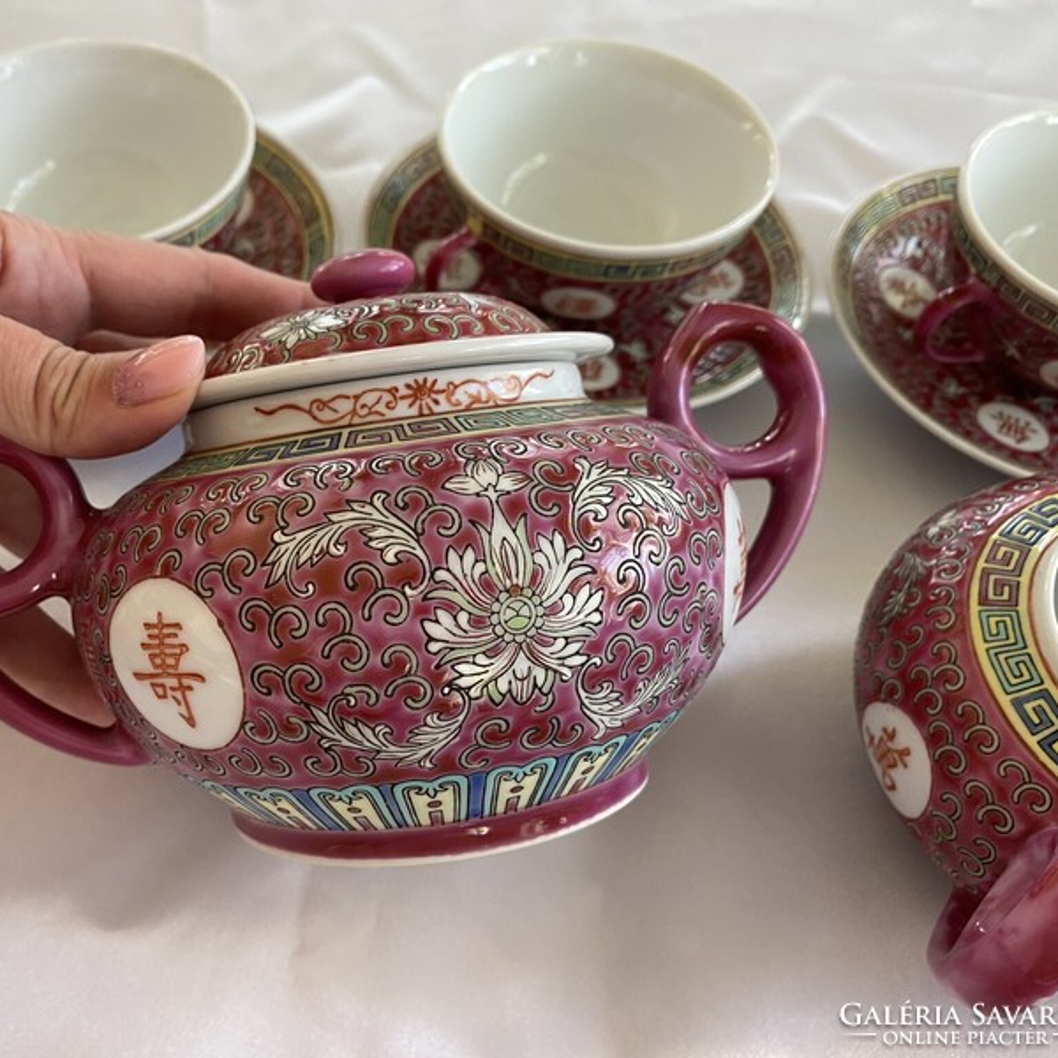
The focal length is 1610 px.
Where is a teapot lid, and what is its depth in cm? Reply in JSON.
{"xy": [379, 332], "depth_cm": 29.9}
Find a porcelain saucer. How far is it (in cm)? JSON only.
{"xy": [626, 365], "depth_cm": 43.4}
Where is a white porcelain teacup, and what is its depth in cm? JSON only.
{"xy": [89, 140], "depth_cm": 49.4}
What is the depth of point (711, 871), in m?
0.342
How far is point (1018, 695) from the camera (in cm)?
29.4
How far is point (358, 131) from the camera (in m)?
0.521
